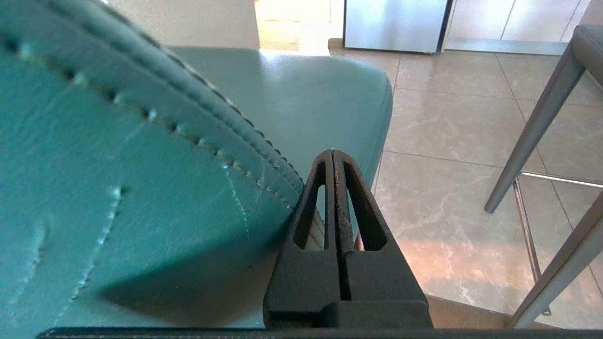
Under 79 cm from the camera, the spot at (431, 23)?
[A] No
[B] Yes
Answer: [A]
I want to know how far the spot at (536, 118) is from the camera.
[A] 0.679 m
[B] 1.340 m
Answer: [A]
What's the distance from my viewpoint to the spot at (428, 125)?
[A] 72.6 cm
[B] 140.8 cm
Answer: [B]
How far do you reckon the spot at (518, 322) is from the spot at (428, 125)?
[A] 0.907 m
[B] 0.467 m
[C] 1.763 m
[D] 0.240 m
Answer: [A]
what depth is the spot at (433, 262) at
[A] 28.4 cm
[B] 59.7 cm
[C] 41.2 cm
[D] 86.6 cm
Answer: [D]
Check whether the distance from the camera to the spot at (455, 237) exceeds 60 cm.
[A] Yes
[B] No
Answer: [A]
